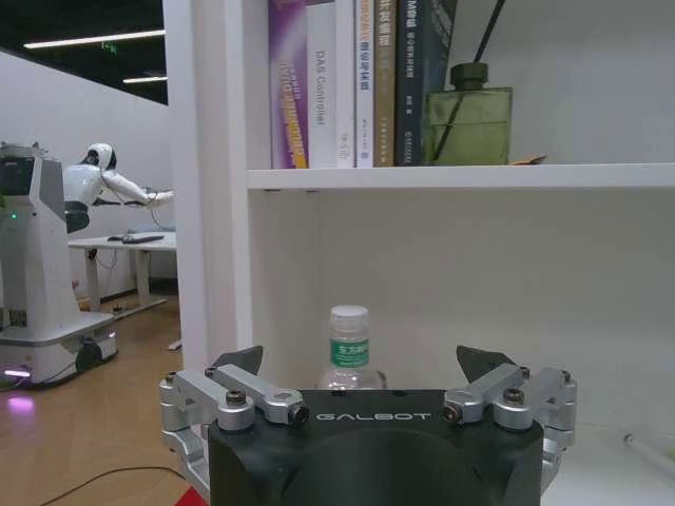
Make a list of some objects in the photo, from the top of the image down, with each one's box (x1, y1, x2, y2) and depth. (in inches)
white book: [307, 0, 336, 169]; 17.3 in
white book: [335, 0, 355, 168]; 16.5 in
white book: [355, 0, 374, 168]; 16.1 in
purple book: [269, 0, 308, 169]; 17.1 in
brown book: [373, 0, 398, 167]; 15.9 in
dark blue book: [396, 0, 457, 166]; 16.2 in
green glass bottle: [424, 63, 513, 166]; 18.0 in
white humanoid robot: [0, 143, 173, 385]; 89.2 in
white table: [69, 232, 176, 319]; 149.0 in
clear plastic bottle: [317, 306, 386, 390]; 16.6 in
white table: [541, 424, 675, 506]; 19.3 in

